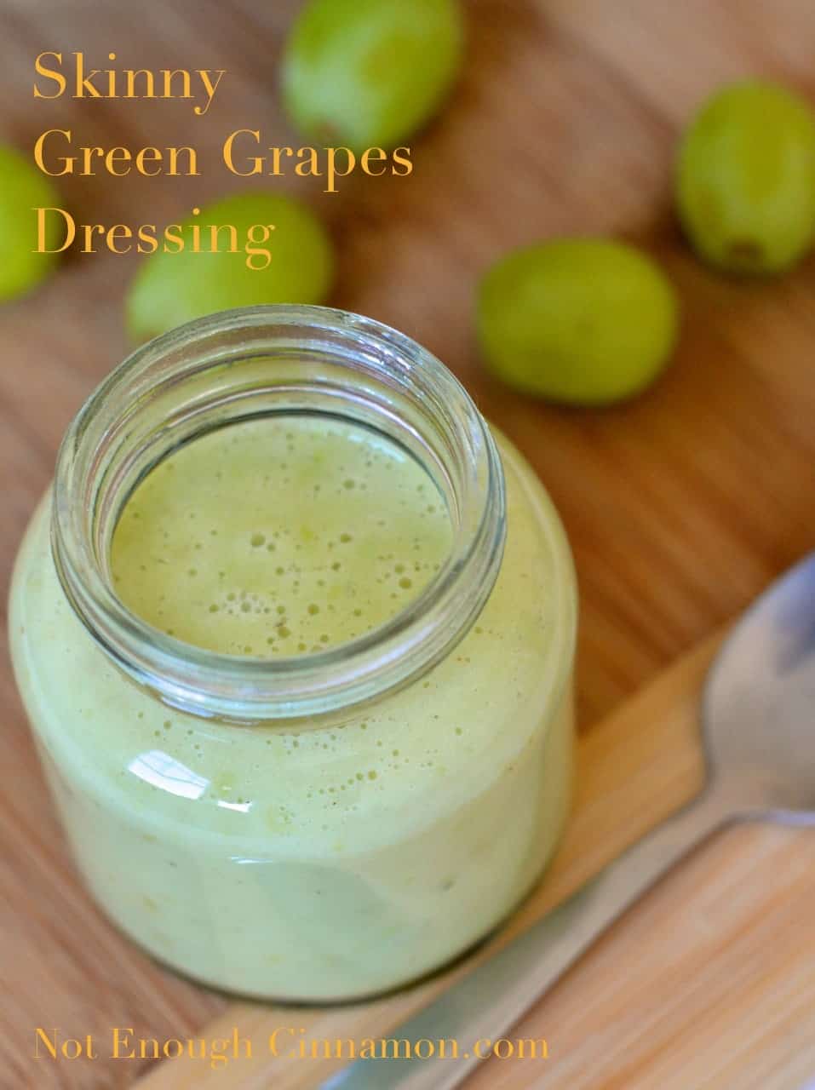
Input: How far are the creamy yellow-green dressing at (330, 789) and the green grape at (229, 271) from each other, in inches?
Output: 3.7 inches.
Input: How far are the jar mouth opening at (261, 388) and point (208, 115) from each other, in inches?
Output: 4.0 inches.
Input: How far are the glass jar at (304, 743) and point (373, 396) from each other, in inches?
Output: 1.6 inches.
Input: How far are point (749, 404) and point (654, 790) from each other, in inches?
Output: 2.4 inches.
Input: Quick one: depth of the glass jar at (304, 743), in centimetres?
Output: 20.9 centimetres.
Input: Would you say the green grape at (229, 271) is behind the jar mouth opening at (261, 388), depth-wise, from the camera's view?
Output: Yes.
